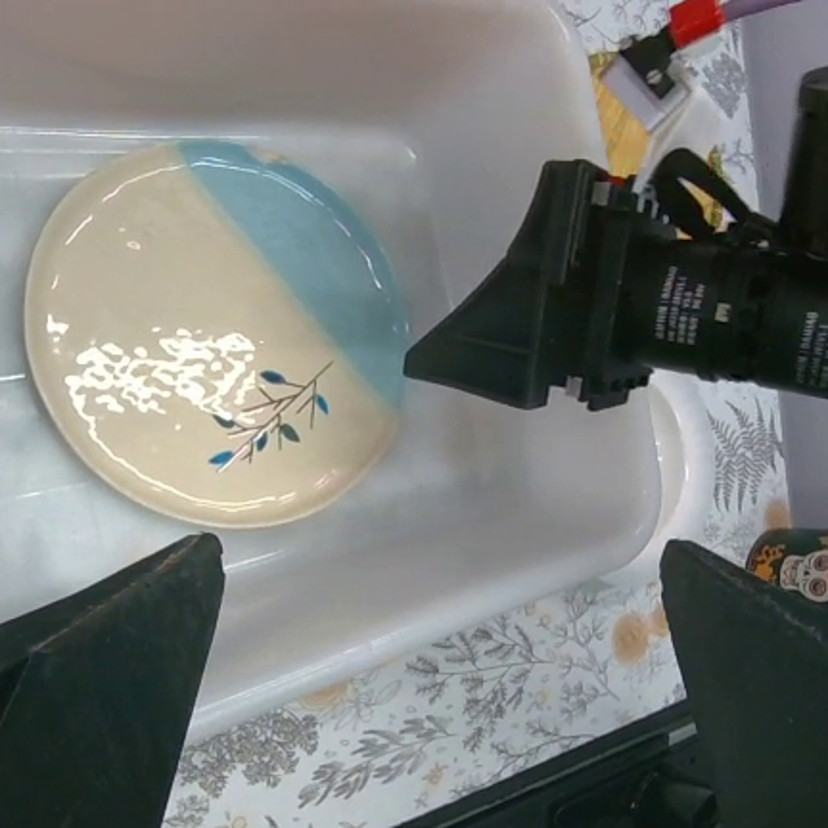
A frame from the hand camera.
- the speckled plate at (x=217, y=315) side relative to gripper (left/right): Left.
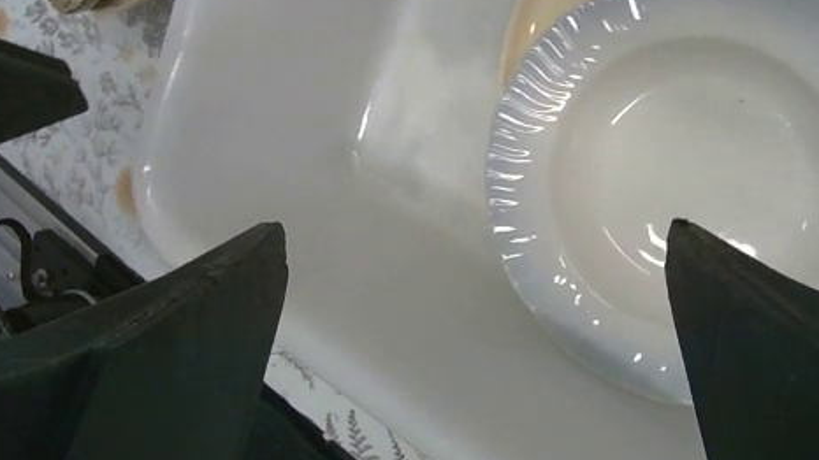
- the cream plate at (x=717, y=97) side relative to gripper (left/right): Right.
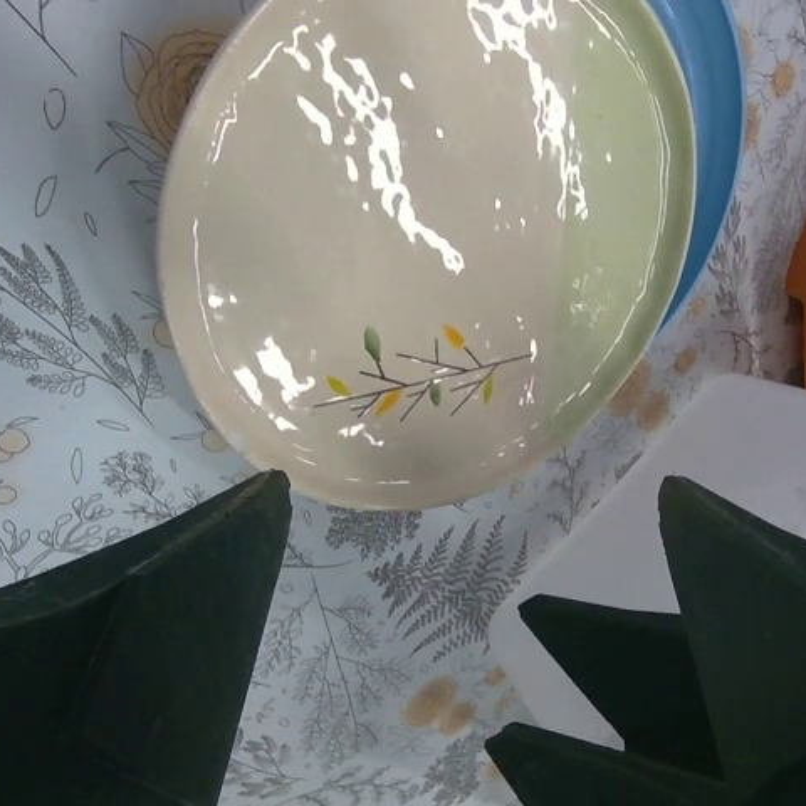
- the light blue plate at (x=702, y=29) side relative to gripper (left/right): Right.
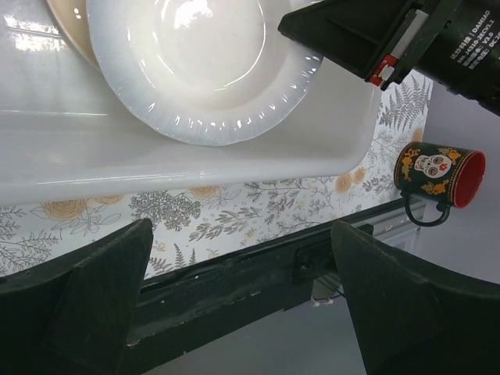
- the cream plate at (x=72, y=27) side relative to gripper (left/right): Left.
